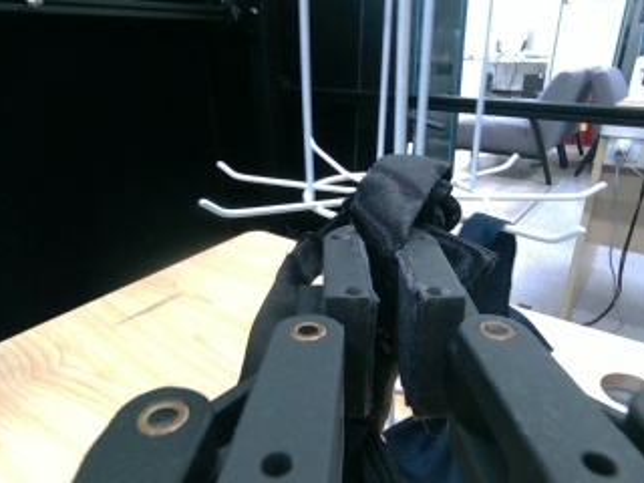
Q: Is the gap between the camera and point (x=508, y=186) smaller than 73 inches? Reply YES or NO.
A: NO.
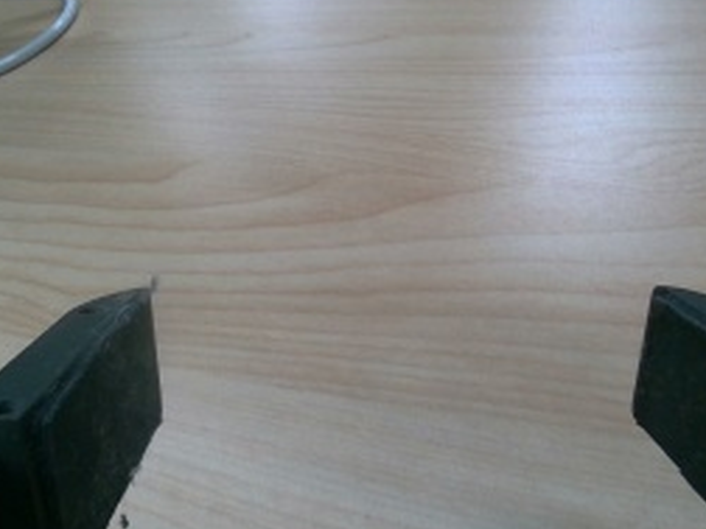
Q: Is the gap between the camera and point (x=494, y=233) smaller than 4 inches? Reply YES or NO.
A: NO.
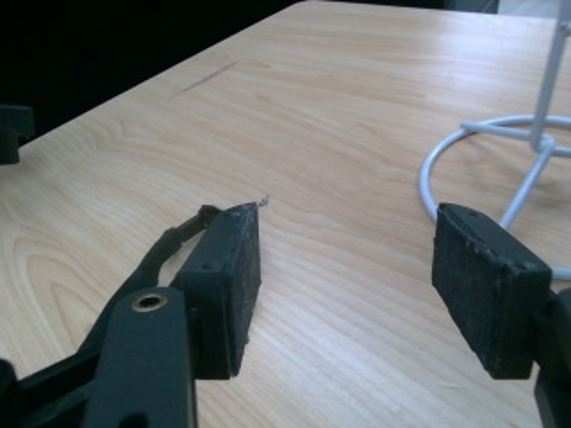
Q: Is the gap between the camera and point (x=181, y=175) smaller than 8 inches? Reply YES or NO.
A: NO.
